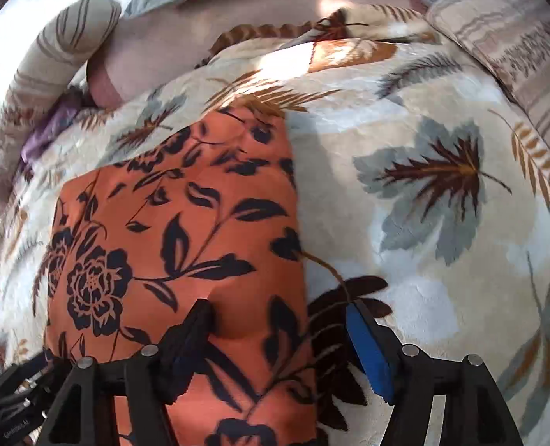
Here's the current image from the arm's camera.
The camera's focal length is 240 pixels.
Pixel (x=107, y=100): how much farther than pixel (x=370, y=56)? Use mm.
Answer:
95
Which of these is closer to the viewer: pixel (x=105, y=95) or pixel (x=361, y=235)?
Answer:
pixel (x=361, y=235)
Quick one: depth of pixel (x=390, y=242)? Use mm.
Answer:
169
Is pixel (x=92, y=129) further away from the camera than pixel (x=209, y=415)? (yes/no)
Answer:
Yes
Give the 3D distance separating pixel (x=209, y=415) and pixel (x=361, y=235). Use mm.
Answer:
157
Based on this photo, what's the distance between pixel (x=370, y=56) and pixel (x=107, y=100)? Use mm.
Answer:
545
